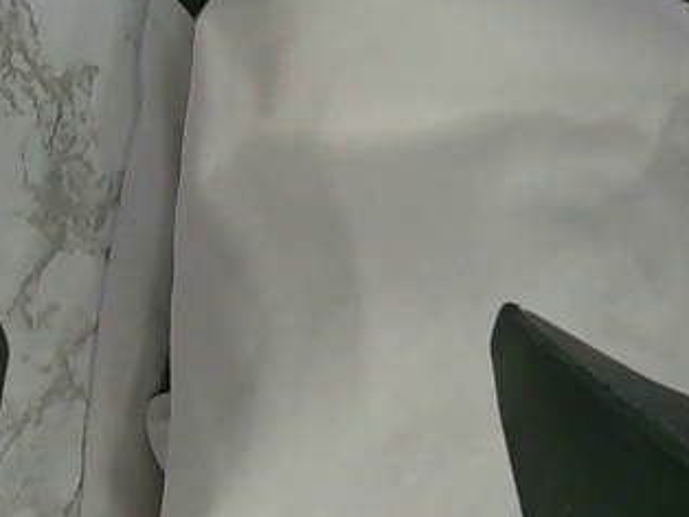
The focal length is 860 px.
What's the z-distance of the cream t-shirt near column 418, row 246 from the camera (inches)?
8.7 in

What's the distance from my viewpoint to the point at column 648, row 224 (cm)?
30.3 cm

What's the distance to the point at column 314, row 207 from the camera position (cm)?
20.7 cm

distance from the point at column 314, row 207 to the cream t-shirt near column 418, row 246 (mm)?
31 mm

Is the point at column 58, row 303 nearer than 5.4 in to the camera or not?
no

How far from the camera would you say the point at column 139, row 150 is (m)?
0.211 m

